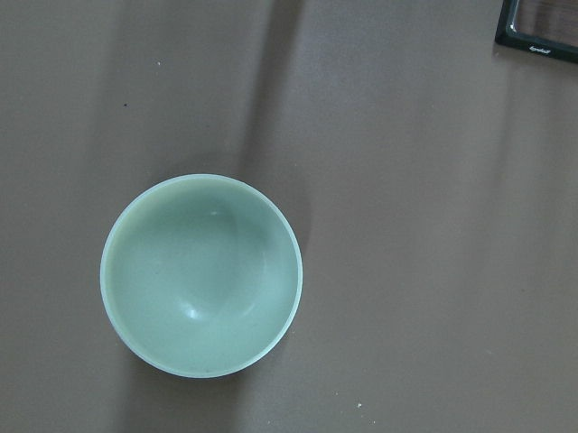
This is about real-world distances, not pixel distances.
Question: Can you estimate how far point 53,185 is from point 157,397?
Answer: ~0.191 m

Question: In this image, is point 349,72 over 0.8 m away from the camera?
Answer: no

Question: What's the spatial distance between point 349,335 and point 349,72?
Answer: ~0.213 m

